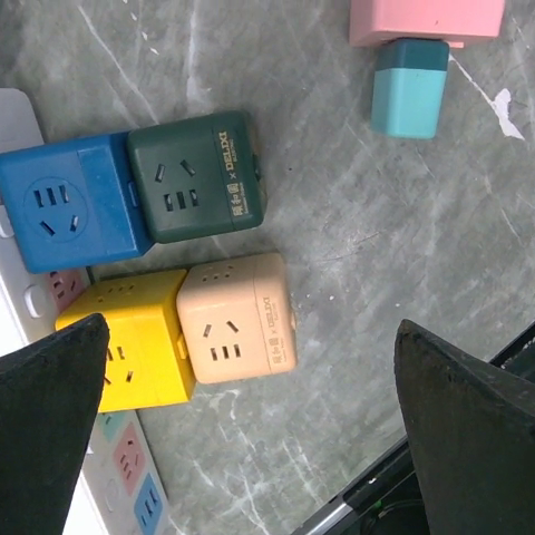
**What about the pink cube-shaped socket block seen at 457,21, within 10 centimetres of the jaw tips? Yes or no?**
no

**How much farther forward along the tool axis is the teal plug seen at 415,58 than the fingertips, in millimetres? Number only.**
138

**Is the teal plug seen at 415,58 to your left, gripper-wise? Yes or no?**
no

